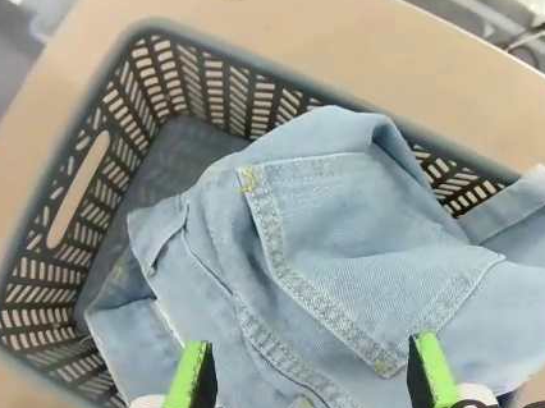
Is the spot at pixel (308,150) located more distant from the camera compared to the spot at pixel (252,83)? Nope
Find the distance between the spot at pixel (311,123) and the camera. About 22.3 cm
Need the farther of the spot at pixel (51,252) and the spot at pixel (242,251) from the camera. The spot at pixel (51,252)
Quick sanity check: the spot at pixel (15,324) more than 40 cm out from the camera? Nope
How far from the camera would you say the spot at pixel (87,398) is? About 22.5 cm
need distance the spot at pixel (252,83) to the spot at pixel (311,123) About 7.3 cm
